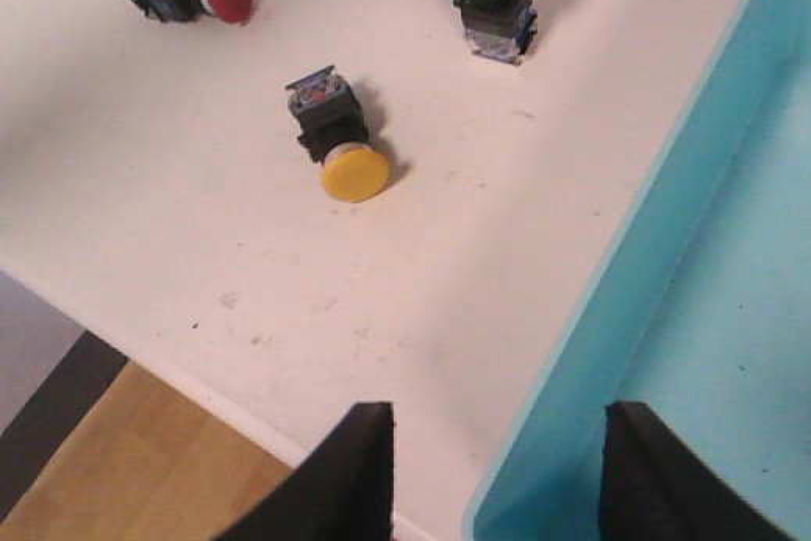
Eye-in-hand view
**Question:** Would a gripper entering from the right border of the photo reach the light turquoise plastic box at (803, 252) sooner than one entering from the left border?
**Answer:** yes

**Question:** I want a half-size crop that excludes the part of the light turquoise plastic box at (803, 252). Which half do I discard, right or left?
**Answer:** right

